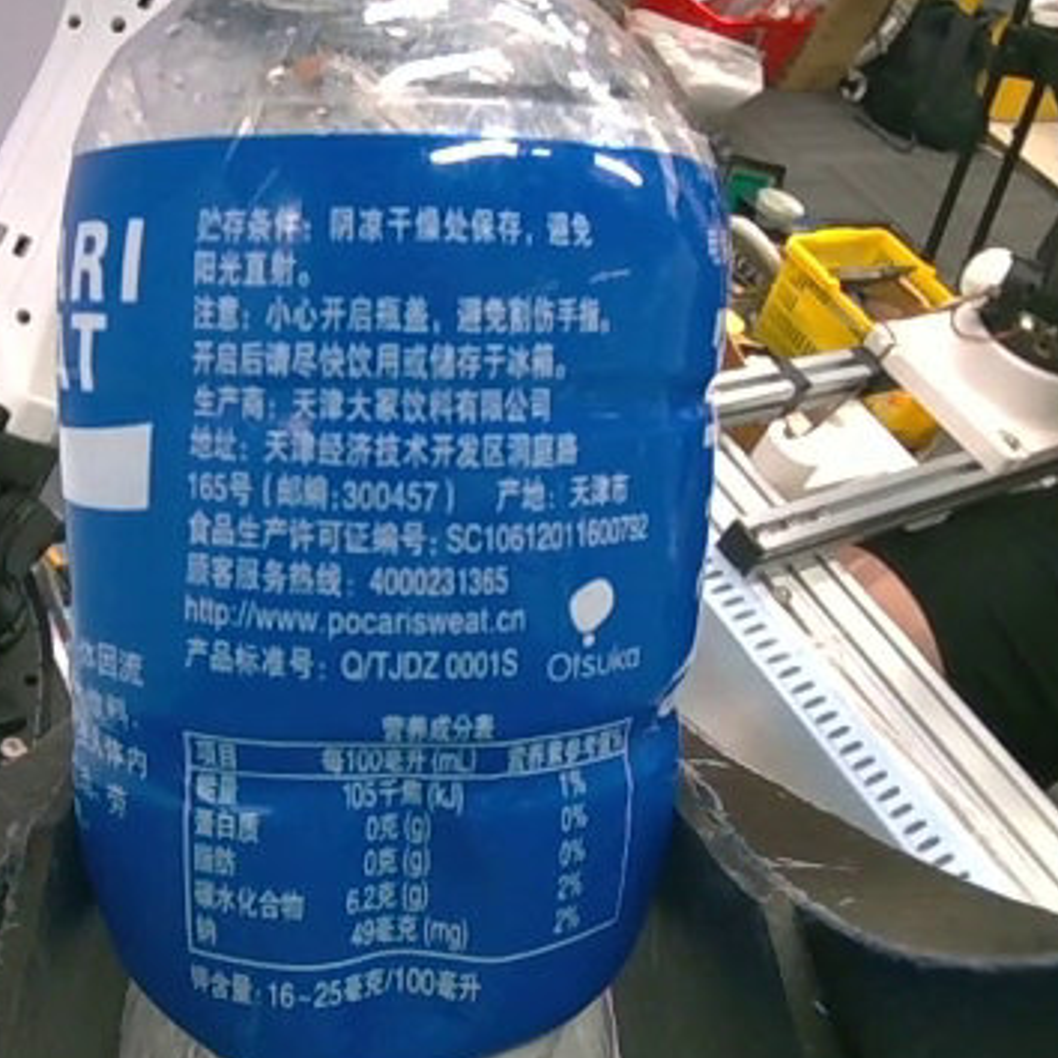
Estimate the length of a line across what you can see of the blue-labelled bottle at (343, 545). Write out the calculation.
Real size: about 5.0 cm
Edge pixels: (70, 545), (703, 545)
Size in pixels = 703 - 70 = 633 px
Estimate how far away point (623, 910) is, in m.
0.10
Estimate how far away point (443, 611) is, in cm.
8.1
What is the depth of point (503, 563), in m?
0.08
